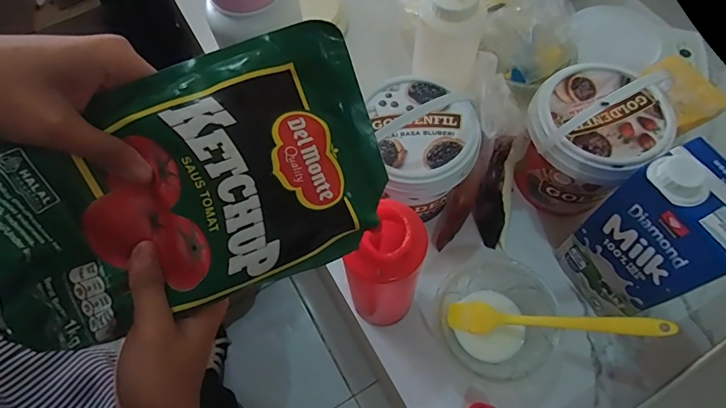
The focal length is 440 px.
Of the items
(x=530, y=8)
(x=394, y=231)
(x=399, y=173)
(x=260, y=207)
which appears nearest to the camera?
(x=260, y=207)

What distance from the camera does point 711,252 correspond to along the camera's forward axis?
30.6cm

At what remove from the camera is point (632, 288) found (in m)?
0.396

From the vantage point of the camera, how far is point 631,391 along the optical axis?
1.427 ft

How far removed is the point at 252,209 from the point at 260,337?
1.099 meters

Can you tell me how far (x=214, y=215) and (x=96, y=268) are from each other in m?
0.076

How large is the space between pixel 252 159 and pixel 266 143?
0.041 feet

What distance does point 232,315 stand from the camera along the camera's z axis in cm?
128.5

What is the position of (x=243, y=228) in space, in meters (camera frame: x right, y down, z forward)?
(-0.071, 0.015, 0.262)

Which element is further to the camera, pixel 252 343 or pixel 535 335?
pixel 252 343

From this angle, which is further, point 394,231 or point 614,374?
point 614,374

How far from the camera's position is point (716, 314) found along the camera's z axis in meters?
0.459

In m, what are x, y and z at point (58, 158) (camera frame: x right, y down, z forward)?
(-0.176, -0.027, 0.254)

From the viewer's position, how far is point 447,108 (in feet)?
1.416

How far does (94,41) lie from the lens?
23.7 cm

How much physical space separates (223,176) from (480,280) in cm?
30.9

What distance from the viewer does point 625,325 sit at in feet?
1.274

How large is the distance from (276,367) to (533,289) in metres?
0.962

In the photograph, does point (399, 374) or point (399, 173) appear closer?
point (399, 173)

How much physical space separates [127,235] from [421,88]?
0.304 meters

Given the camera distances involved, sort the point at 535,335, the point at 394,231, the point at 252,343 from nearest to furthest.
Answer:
the point at 394,231, the point at 535,335, the point at 252,343

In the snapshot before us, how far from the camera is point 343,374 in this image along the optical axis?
47.66 inches

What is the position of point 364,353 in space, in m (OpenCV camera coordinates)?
(0.003, 0.416, 1.226)
